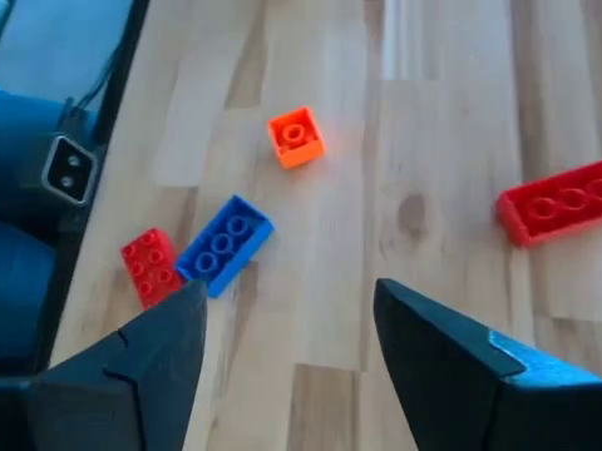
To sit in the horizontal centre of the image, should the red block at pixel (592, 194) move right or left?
Left.
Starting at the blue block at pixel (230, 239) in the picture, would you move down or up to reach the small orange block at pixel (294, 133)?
Up.
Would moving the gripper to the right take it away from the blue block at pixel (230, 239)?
Yes.
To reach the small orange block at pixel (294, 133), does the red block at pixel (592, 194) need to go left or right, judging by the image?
Left.
